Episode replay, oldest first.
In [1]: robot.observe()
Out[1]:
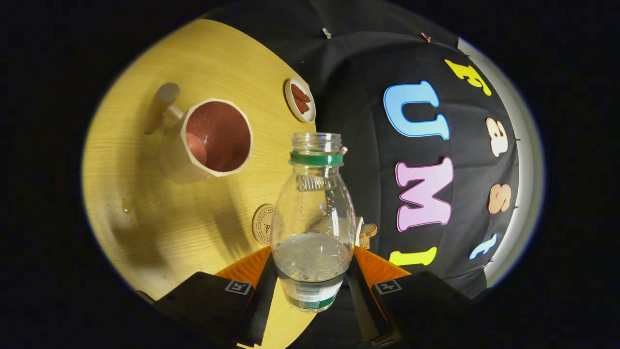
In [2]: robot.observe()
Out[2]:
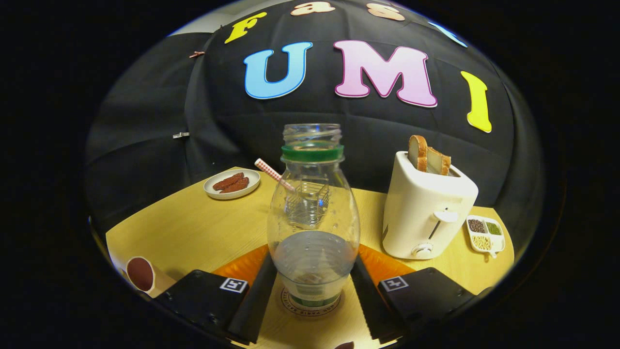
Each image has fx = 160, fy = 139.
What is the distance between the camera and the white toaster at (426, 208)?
153 mm
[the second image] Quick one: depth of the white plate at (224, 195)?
383 mm
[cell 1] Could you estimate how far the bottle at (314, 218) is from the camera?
92 mm
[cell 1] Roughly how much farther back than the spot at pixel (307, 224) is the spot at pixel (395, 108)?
448 mm
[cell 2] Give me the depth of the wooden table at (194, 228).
269 mm
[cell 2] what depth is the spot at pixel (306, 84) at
439 mm
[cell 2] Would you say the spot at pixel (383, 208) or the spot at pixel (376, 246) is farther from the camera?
The spot at pixel (383, 208)
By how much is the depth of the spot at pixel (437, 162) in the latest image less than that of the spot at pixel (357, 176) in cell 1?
441 mm
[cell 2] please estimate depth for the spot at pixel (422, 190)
151 mm
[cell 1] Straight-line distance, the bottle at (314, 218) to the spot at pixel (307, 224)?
6 mm
